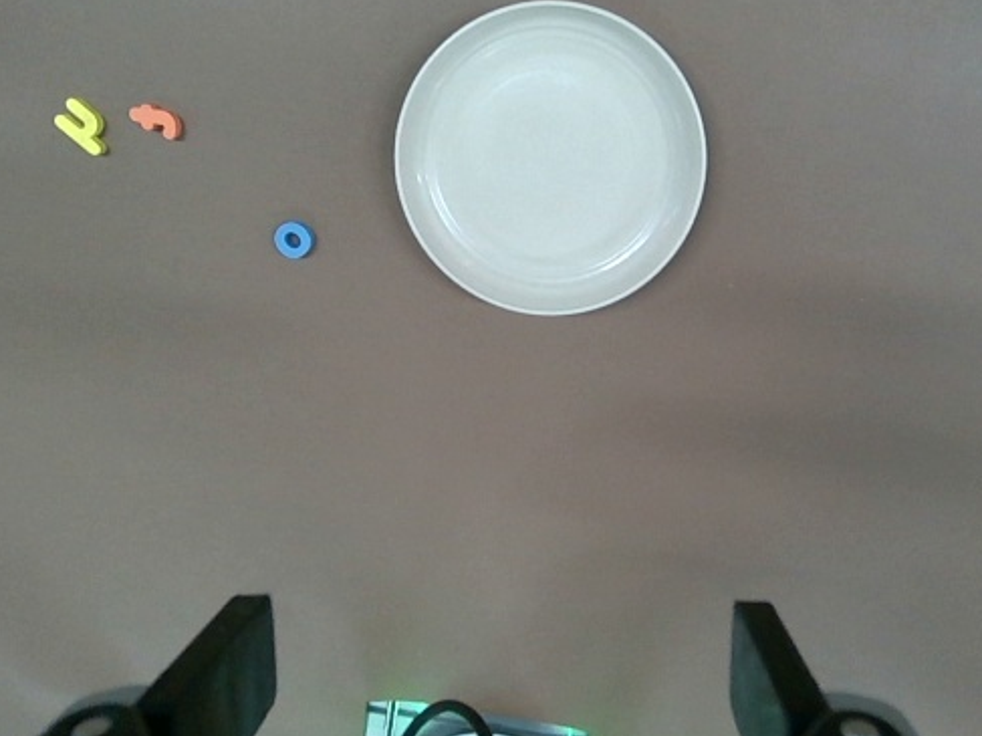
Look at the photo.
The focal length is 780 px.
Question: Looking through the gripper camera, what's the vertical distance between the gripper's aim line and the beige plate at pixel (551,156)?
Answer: 13.5 cm up

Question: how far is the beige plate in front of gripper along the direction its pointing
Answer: 37.1 cm

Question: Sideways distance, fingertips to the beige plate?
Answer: 0.8 cm right

